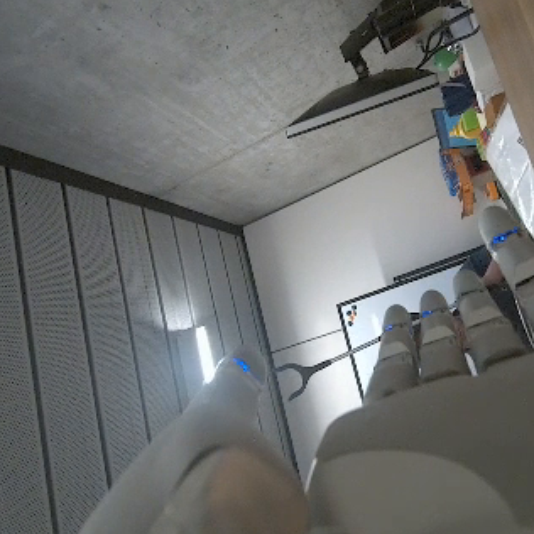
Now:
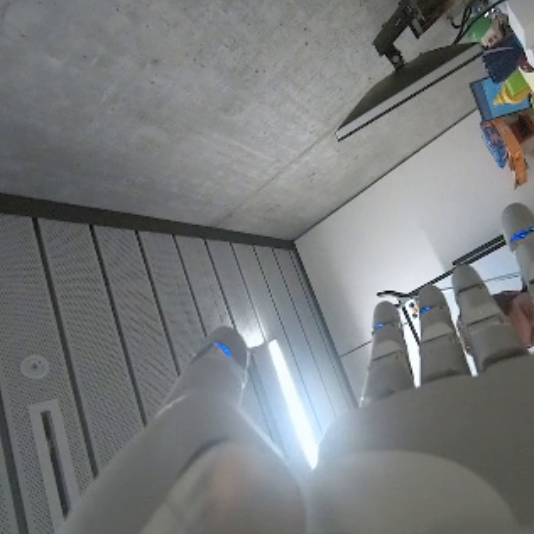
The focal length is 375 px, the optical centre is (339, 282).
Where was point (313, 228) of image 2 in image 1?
[263, 218]
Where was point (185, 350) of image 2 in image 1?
[99, 323]
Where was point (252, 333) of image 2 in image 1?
[180, 316]
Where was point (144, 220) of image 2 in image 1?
[74, 174]
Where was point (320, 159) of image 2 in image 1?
[278, 150]
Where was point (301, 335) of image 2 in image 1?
[234, 325]
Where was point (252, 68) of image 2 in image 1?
[215, 41]
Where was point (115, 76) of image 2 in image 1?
[54, 11]
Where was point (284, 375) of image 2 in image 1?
[208, 363]
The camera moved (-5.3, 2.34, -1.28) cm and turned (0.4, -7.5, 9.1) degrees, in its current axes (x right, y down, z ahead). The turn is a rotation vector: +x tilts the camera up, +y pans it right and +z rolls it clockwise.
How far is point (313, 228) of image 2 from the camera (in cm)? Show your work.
Match in image 1: (263, 218)
Lens distortion: small, but non-square pixels can throw off triangulation
Depth by eye ~ 275.0 cm
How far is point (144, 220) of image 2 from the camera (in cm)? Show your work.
Match in image 1: (74, 174)
Lens distortion: small, but non-square pixels can throw off triangulation
Depth by eye ~ 177.9 cm
